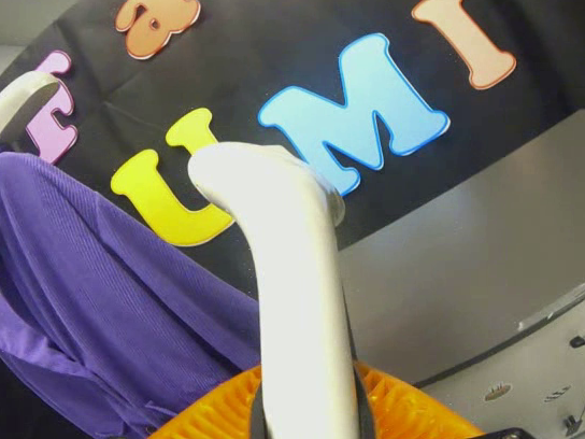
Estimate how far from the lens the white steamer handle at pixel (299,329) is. 115 mm
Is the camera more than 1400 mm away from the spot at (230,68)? no
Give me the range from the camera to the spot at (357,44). 671 mm
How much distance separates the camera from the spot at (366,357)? 333 mm
